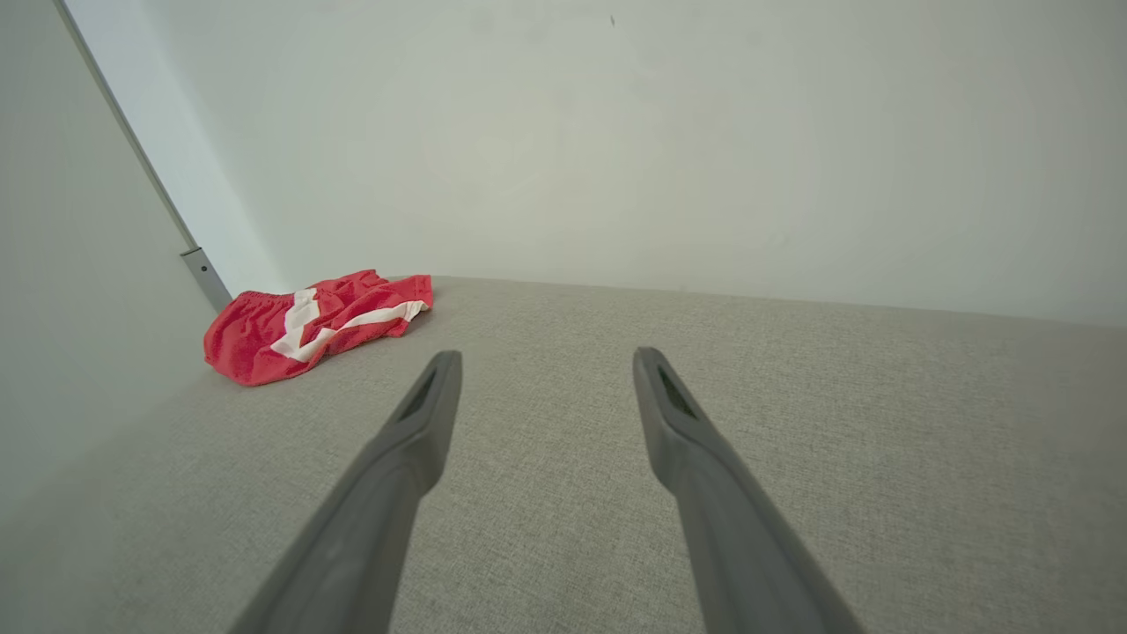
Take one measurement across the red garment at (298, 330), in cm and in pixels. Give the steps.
Real size: about 23.2 cm
Opposite edges: (205, 347), (432, 306)
Size in the image = sqrt((432 - 205)^2 + (347 - 306)^2) = 231 px
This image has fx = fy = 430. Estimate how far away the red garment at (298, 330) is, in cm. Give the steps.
Depth = focal length * real size / size in the image = 430 * 23.2 / 231 = 43.2 cm
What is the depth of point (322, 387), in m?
0.35
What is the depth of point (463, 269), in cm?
74.3
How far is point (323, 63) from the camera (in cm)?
67.5
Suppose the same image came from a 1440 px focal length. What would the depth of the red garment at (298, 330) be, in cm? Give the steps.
Depth = focal length * real size / size in the image = 1440 * 23.2 / 231 = 144.6 cm
